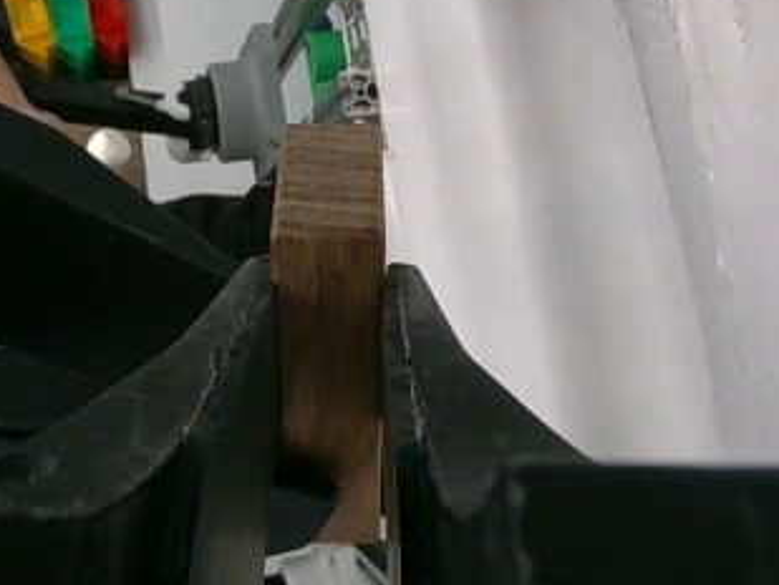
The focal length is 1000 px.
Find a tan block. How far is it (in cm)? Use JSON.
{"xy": [328, 202], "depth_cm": 13.2}
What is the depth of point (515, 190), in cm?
56.5
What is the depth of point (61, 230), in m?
0.170
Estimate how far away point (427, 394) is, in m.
0.092
